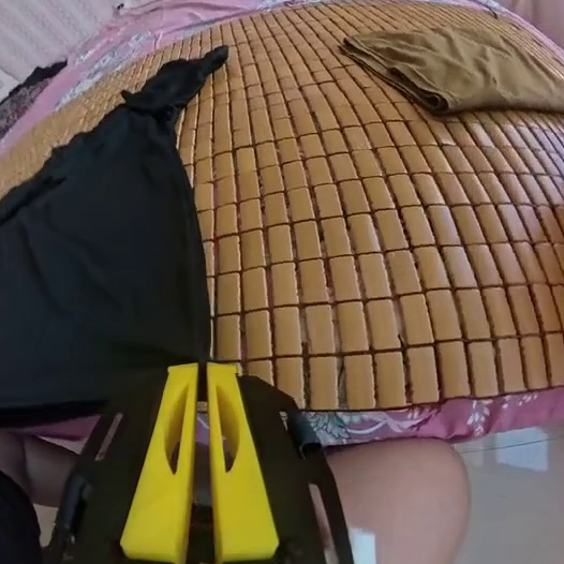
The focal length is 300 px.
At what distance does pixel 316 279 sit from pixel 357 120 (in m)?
0.208

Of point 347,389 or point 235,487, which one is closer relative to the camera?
point 235,487

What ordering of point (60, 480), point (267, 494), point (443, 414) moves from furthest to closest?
point (60, 480) → point (443, 414) → point (267, 494)

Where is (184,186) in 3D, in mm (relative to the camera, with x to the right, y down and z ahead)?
(-102, -112, 325)

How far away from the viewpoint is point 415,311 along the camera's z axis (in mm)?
224

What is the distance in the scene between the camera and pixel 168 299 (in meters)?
0.271

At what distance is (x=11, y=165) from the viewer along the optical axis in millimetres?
622

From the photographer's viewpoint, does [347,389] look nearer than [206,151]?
Yes

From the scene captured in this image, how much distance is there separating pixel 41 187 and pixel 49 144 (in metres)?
0.241

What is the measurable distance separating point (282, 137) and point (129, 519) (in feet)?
1.203

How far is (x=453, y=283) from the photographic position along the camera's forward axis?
23.0 cm

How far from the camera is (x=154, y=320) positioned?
0.262 metres

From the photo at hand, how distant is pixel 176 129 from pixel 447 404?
46.0 cm

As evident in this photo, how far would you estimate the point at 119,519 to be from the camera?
0.044 m

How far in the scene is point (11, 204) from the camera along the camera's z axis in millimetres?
436

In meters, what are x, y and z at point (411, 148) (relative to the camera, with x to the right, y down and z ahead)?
(0.138, -0.142, 0.299)

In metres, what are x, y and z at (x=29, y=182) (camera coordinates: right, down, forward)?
(-0.469, -0.235, 0.451)

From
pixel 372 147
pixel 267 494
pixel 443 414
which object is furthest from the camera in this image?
pixel 372 147

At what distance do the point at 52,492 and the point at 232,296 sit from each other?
1.903ft

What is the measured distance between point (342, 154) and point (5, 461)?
668 millimetres

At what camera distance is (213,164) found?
13.51 inches

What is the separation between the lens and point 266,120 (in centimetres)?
36.0

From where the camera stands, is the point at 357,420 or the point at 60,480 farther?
the point at 60,480
